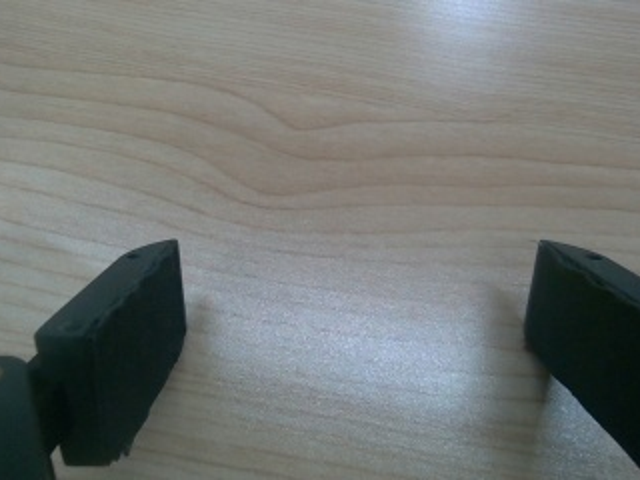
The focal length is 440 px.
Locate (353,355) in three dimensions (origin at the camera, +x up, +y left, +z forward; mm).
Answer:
(-26, -8, 100)

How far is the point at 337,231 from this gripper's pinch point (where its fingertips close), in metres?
0.012

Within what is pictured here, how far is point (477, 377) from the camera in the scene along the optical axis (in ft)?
0.320

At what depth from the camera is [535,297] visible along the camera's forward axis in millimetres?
87

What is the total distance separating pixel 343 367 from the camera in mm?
98

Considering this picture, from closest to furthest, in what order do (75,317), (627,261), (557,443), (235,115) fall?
(75,317), (557,443), (627,261), (235,115)

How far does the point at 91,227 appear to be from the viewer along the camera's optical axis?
0.116m

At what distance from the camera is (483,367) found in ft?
0.324

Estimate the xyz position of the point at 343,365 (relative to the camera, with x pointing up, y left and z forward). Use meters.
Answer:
(-0.028, -0.005, 0.099)

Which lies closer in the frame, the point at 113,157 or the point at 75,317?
the point at 75,317

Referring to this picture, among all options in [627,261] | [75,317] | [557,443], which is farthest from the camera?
[627,261]

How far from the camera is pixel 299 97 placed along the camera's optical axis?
0.452ft

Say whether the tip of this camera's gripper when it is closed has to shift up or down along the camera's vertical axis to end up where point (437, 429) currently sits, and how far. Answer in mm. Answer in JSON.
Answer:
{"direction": "down", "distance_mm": 32}

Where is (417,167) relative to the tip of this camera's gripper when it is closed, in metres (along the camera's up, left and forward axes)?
(0.029, -0.020, 0.012)

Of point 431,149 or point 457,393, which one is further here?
point 431,149

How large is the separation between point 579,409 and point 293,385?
0.063 meters

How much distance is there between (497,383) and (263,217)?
7.0 cm

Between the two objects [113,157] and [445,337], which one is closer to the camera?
[445,337]

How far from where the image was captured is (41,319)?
104 mm

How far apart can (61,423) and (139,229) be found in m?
0.063

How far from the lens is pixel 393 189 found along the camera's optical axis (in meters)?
0.121

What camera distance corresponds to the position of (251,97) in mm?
138

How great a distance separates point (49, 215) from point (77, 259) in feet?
0.057

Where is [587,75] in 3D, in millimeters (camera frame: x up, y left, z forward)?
(54, -88, 142)

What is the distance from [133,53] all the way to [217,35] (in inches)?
1.15

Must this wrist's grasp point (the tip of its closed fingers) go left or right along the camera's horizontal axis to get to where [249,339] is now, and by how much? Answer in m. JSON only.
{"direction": "left", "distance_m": 0.025}

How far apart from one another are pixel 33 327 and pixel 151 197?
0.141ft
